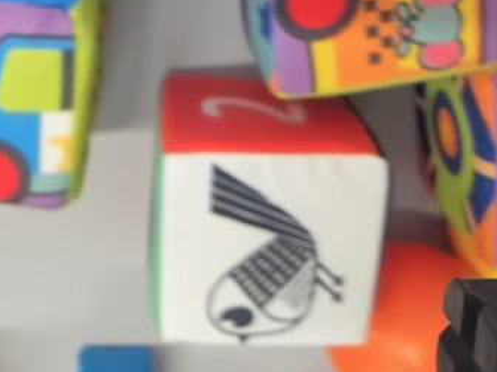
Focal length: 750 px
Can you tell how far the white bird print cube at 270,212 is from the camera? about 10.3 inches
